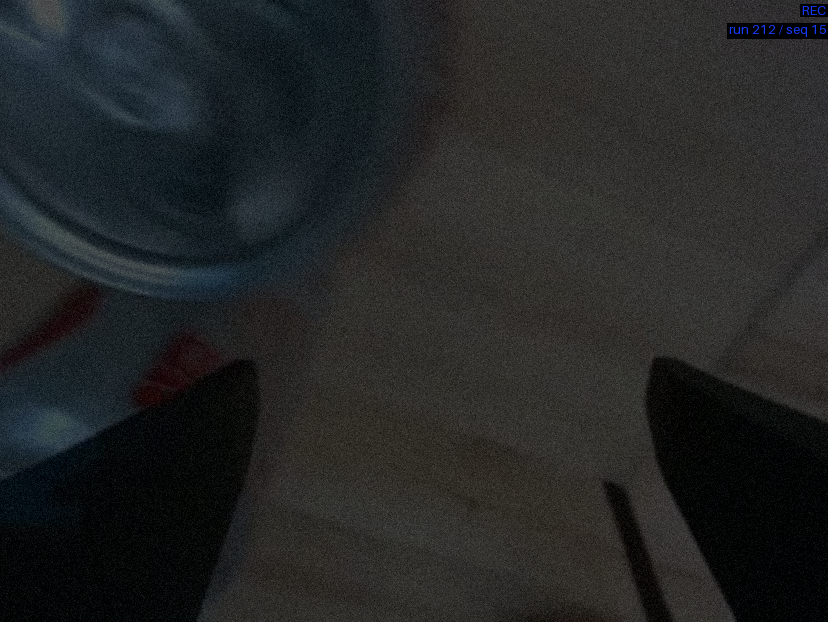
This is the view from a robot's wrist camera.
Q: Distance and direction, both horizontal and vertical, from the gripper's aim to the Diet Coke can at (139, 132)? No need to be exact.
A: 0.09 meters left and 0.04 meters up
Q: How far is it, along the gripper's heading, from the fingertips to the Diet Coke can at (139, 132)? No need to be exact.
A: 0.09 meters
